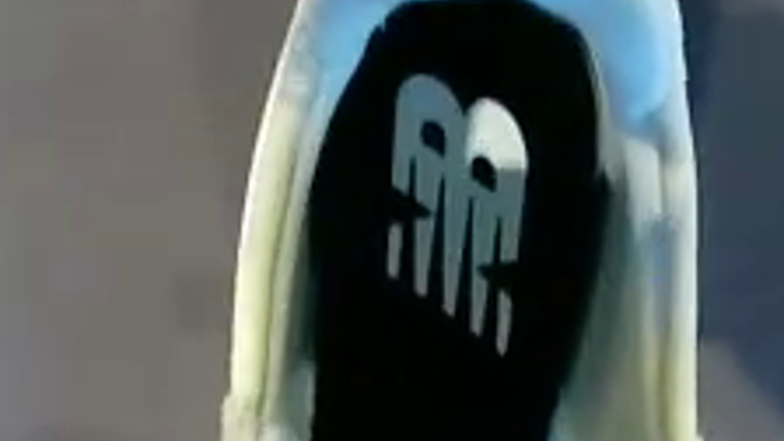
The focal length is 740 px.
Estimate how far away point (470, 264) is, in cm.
16.1
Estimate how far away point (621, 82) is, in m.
0.091
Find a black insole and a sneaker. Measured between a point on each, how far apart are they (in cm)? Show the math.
Black insole: at (456, 201), depth ~ 15.7 cm
Sneaker: at (488, 355), depth ~ 16.8 cm
Offset in the image plane ~ 3.4 cm
Depth offset = 16.8 - 15.7 = 1.1 cm
Total distance = sqrt(offset in the image plane**2 + depth offset**2) = sqrt(3.4**2 + 1.1**2) = 3.6 cm
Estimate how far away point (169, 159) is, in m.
0.190
